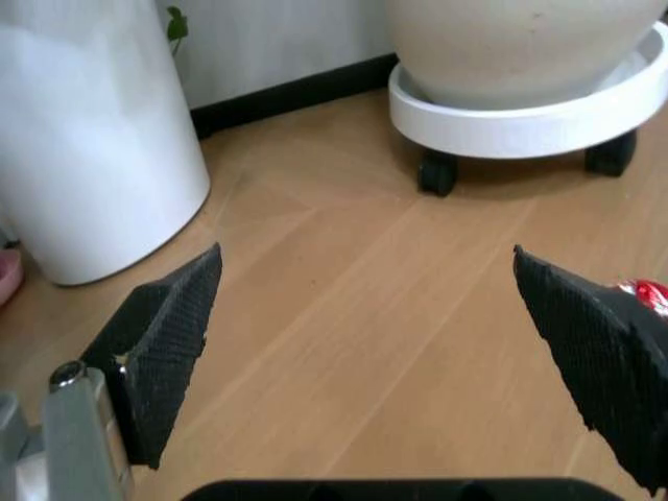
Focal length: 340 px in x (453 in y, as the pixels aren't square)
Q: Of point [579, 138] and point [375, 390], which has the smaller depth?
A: The closer one is point [375, 390].
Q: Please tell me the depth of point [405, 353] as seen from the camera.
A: Around 36.8 cm.
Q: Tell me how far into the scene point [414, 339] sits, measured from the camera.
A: 37.5 cm, roughly.
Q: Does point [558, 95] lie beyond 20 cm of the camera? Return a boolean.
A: True
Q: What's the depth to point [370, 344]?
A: Roughly 38.4 cm from the viewpoint.
